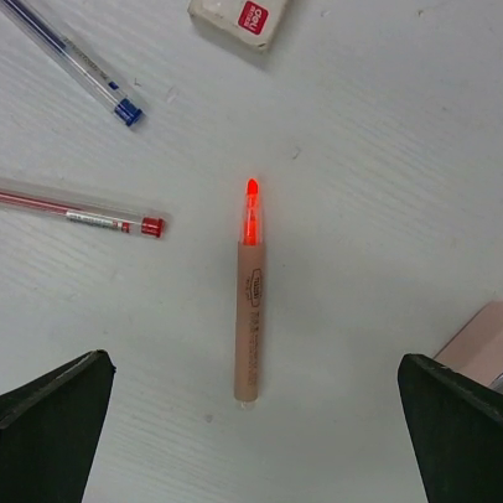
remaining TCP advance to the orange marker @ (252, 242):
0.07 metres
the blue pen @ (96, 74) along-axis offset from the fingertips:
0.10 metres
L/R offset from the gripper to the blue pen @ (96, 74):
left 0.06 metres
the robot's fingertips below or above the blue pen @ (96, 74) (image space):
below
